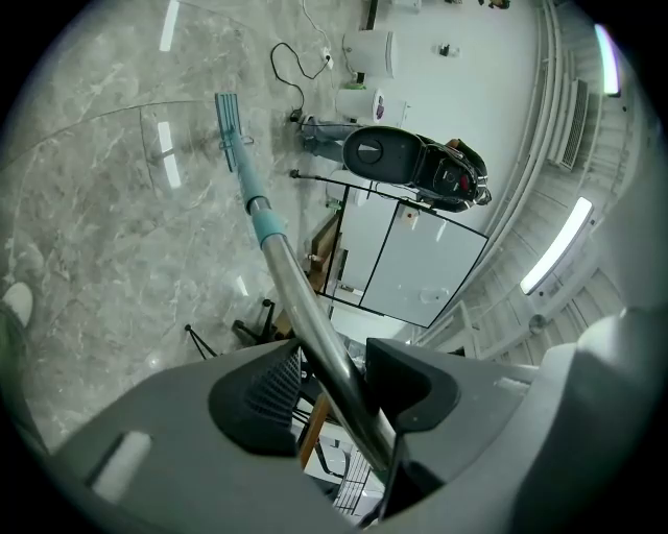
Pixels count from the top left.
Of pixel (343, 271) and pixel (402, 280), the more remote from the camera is pixel (343, 271).
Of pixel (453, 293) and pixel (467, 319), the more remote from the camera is pixel (467, 319).
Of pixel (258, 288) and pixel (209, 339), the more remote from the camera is pixel (258, 288).
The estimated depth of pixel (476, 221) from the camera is two hundred one centimetres.
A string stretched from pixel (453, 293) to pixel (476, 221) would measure one hundred sixty-two centimetres.
